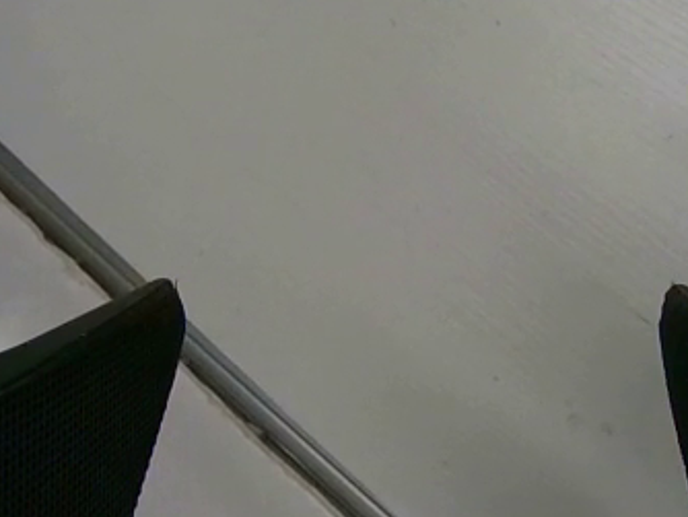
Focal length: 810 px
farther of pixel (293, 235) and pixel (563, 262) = pixel (293, 235)
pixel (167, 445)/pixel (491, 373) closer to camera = pixel (491, 373)
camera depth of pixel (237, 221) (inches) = 17.2
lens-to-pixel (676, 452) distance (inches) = 13.2
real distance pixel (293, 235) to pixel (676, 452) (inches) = 8.3
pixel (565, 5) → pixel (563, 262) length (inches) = 4.5
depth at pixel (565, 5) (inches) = 13.3
